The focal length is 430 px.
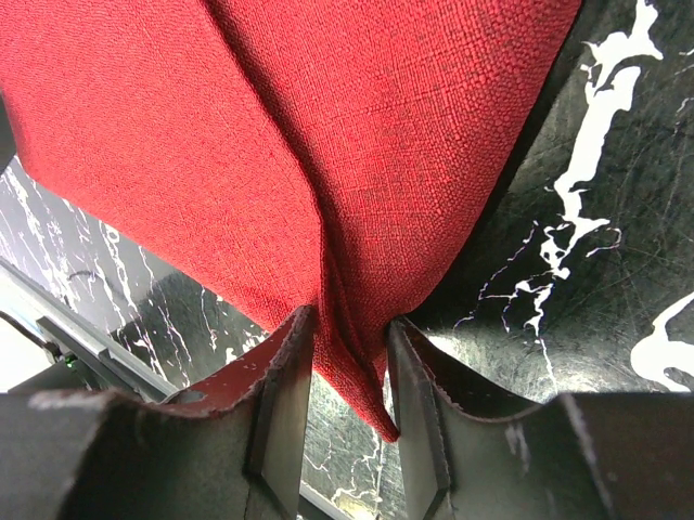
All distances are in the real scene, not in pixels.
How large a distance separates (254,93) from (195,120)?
0.030 m

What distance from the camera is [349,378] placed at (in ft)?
0.473

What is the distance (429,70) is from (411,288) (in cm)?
6.1

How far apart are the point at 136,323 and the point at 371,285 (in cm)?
24.7

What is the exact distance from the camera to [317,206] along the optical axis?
0.127 meters

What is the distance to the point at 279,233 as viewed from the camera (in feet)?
0.463

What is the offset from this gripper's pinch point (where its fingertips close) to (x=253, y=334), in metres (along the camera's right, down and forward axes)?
(-0.048, 0.016, 0.066)

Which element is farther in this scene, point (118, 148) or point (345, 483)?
point (345, 483)

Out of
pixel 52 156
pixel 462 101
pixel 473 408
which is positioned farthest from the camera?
pixel 52 156

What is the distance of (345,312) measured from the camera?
0.137 meters

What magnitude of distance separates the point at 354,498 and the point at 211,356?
11.6 cm

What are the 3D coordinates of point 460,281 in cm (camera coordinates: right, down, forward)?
(3.3, 0.5, 12.9)

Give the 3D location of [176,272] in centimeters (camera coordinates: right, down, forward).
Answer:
(-9.8, 0.4, 23.7)

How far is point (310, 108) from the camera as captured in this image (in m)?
0.117

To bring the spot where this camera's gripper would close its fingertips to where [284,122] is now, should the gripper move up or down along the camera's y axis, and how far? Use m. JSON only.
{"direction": "up", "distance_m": 0.060}

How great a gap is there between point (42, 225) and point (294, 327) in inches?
12.86

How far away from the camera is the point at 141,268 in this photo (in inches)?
10.33

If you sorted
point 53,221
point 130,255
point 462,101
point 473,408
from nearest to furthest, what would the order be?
point 473,408 < point 462,101 < point 130,255 < point 53,221

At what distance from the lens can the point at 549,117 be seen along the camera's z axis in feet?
0.312

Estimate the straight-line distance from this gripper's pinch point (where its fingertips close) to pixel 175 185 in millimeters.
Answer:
83

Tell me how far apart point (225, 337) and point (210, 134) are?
0.129 m

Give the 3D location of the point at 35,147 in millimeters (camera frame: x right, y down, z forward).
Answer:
(-162, -60, 215)

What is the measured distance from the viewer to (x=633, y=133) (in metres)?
0.087

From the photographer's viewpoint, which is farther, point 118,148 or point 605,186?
point 118,148

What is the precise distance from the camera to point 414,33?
0.089 m

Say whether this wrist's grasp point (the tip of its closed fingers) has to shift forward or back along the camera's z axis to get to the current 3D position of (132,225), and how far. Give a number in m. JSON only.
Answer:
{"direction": "forward", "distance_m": 0.038}

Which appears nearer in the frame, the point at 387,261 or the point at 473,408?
the point at 473,408
